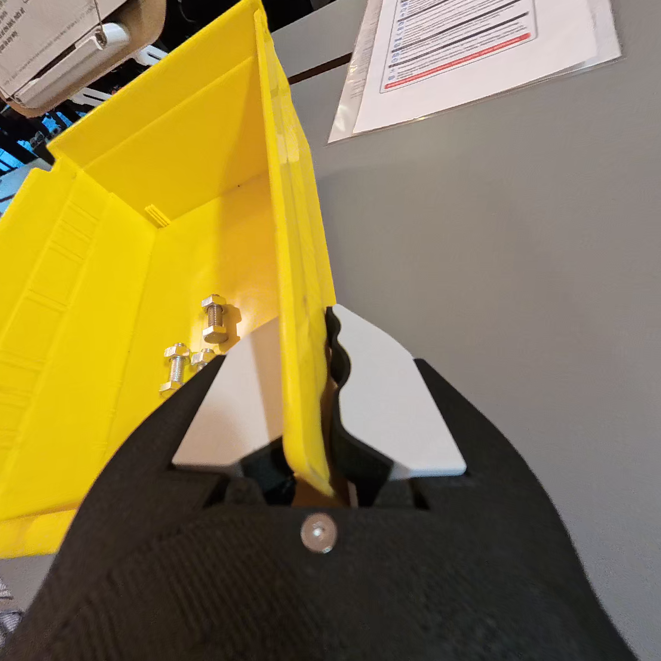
(1) distance from the spot at <624, 224> to the laminated printed sheet @ <467, 43>?
Solution: 23.2 centimeters
(2) Does the spot at <659, 80> appear deeper in the image than the laminated printed sheet @ <467, 43>? True or false?
Solution: false
(3) How far away does the spot at <646, 376> sit from the point where this was shot?
Solution: 13.6 centimeters
(4) How far does the spot at <574, 190> lie from the point of view of this shot?
Solution: 18.0 centimeters
(5) How far does the spot at <603, 550> lie from the point of view of this shot?
Solution: 12.1 centimeters
(6) Which one is more distant from the lens: the spot at <409, 73> or the spot at <624, 224>?
Solution: the spot at <409, 73>
(7) Let me know the depth of the spot at <636, 383>.
Solution: 13.6 centimeters
